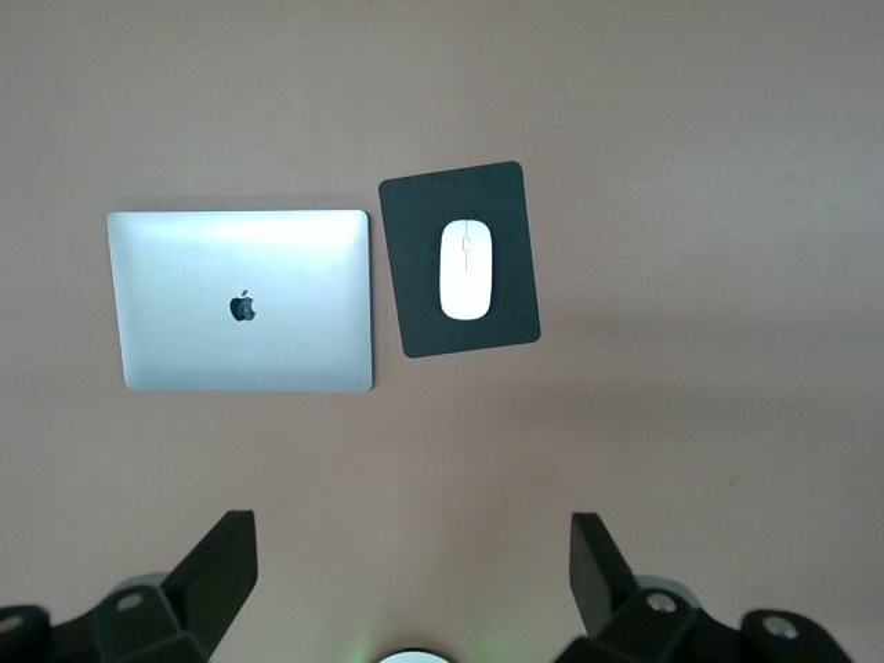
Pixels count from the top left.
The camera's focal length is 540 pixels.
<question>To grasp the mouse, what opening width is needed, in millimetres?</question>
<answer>~59 millimetres</answer>
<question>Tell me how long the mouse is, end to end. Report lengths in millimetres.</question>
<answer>~112 millimetres</answer>
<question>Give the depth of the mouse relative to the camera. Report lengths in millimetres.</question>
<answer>~600 millimetres</answer>
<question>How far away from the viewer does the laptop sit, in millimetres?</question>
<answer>~628 millimetres</answer>
